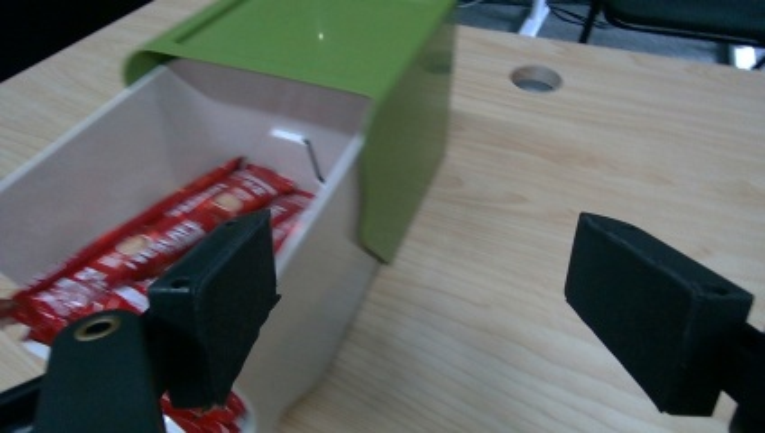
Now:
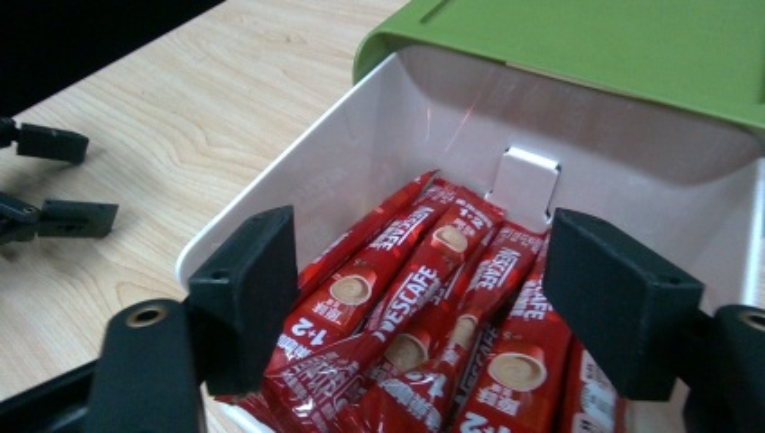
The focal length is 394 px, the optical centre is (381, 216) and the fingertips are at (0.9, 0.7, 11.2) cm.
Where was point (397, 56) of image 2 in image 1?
[166, 67]
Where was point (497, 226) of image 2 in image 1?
[284, 193]
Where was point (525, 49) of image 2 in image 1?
[246, 57]
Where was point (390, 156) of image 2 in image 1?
[191, 147]
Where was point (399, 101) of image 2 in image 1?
[182, 102]
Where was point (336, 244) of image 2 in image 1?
[135, 215]
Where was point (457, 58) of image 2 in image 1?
[206, 66]
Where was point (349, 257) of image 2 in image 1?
[143, 223]
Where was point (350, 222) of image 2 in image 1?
[154, 200]
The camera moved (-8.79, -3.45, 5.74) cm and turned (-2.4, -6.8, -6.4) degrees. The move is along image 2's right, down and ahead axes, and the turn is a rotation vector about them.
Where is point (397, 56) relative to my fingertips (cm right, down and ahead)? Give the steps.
In image 1: (166, 67)
Lens distortion: small
Without the rotation = (166, 67) rotated by (2.4, 6.8, 6.4) degrees = (238, 36)
Disparity in x = 238 − 397 = -159 px
Pixels from centre = 238 − 381 = -143 px
Depth = (focal length × move right − pixels from centre × move ahead) ÷ disparity = (394 × (-8.79) − (-143) × 5.74) ÷ (-159) = (-3463.26 − (-820.82)) ÷ (-159) = -2642.44 ÷ (-159) = 16.6 cm
Right of the camera = (x − centre x) × depth ÷ focal length = (397 − 381) × 16.6 ÷ 394 = 0.7 cm
Down from the camera = (y − centre y) × depth ÷ focal length = (56 − 216) × 16.6 ÷ 394 = -6.7 cm
From the fingertips = (right, down, depth) − fingertips = (0.7, -6.7, 16.6) − (0.9, 0.7, 11.2) = (-0.2, -7.4, 5.4) cm
Between the fingers? no
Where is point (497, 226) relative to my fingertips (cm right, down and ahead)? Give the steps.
In image 1: (284, 193)
Lens distortion: small
Without the rotation = (284, 193) rotated by (2.4, 6.8, 6.4) degrees = (336, 169)
Disparity in x = 336 − 497 = -161 px
Pixels from centre = 336 − 381 = -45 px
Depth = (focal length × move right − pixels from centre × move ahead) ÷ disparity = (394 × (-8.79) − (-45) × 5.74) ÷ (-161) = (-3463.26 − (-258.3)) ÷ (-161) = -3204.96 ÷ (-161) = 19.9 cm
Right of the camera = (x − centre x) × depth ÷ focal length = (497 − 381) × 19.9 ÷ 394 = 5.9 cm
Down from the camera = (y − centre y) × depth ÷ focal length = (226 − 216) × 19.9 ÷ 394 = 0.5 cm
From the fingertips = (right, down, depth) − fingertips = (5.9, 0.5, 19.9) − (0.9, 0.7, 11.2) = (5.0, -0.2, 8.7) cm
Between the fingers? no
